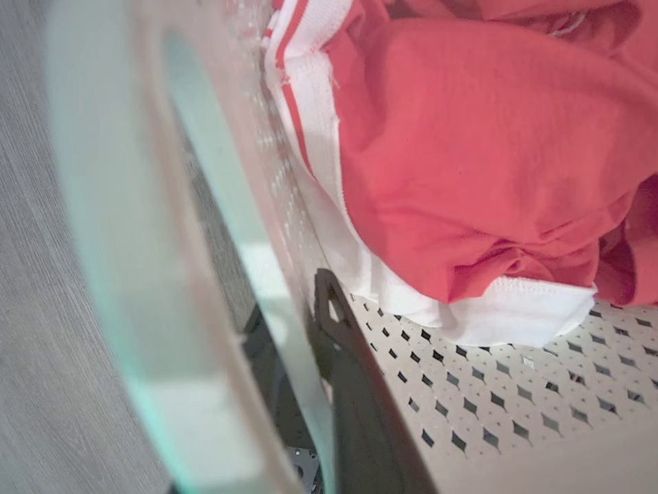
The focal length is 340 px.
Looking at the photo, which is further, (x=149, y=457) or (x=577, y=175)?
(x=149, y=457)

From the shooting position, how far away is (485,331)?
166 mm

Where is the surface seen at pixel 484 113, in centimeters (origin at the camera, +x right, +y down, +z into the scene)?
(5.6, -4.8, 12.1)

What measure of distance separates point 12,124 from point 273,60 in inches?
16.68

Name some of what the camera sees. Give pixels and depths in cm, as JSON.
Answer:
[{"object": "red jersey", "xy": [492, 157], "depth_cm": 12.6}]

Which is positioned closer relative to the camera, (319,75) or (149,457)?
(319,75)

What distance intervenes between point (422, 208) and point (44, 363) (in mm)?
538

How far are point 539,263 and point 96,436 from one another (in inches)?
23.10

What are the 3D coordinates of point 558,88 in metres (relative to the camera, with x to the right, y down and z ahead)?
(0.081, -0.056, 0.117)

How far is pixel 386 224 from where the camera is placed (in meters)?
0.126

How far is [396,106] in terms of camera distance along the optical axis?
0.113 m

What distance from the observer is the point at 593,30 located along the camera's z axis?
4.76 inches

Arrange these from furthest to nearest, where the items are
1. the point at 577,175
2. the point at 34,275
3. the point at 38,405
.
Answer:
the point at 38,405, the point at 34,275, the point at 577,175

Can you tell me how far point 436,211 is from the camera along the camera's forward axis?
12.8 cm

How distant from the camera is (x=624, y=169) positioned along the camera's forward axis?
0.123 m

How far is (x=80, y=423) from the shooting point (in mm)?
450

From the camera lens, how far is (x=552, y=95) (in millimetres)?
118

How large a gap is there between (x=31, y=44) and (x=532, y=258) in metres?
0.505
